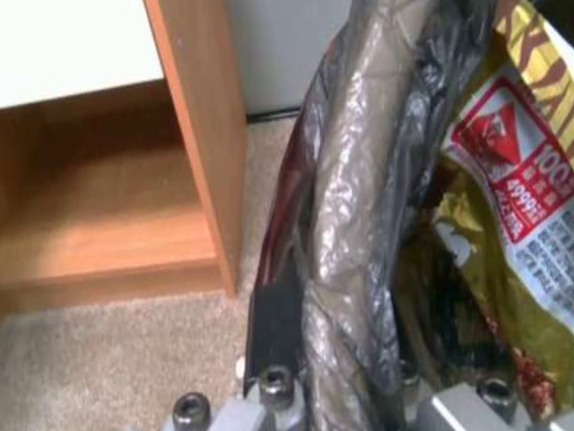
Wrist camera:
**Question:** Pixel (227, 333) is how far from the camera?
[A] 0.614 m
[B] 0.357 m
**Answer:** [A]

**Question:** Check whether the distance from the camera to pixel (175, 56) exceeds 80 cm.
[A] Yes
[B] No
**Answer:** [B]

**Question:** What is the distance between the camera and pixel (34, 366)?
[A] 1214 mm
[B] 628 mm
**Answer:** [B]

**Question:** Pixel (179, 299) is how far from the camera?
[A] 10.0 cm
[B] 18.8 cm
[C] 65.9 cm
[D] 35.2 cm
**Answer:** [C]

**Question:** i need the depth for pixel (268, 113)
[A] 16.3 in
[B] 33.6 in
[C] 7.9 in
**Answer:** [B]

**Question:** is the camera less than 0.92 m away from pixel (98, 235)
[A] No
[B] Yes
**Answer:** [B]

